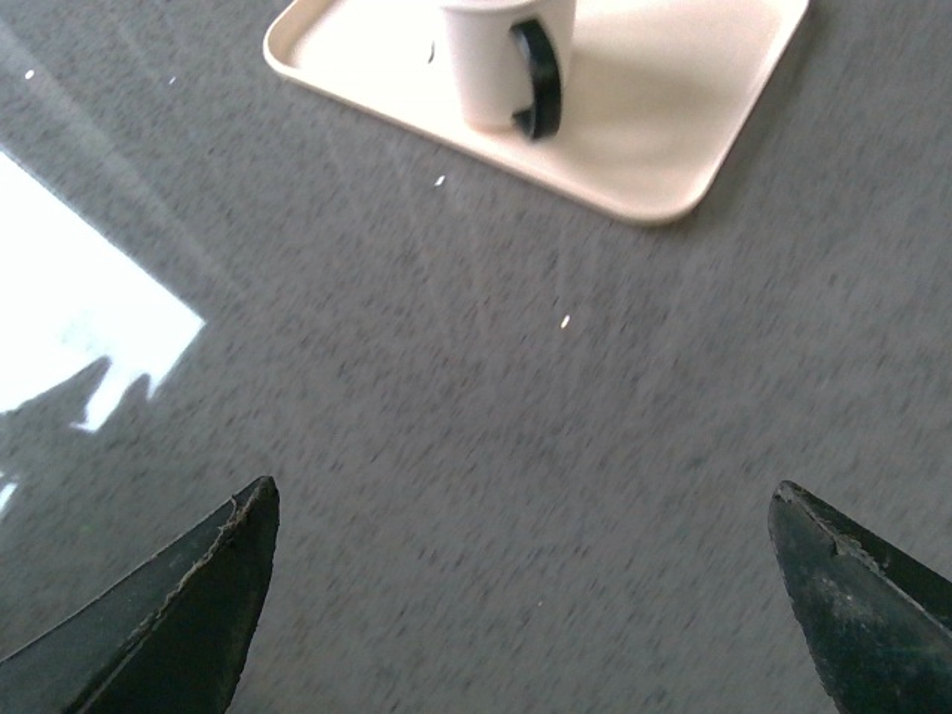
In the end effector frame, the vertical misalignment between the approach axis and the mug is 6.0cm up.
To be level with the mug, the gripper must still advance 24.3cm.
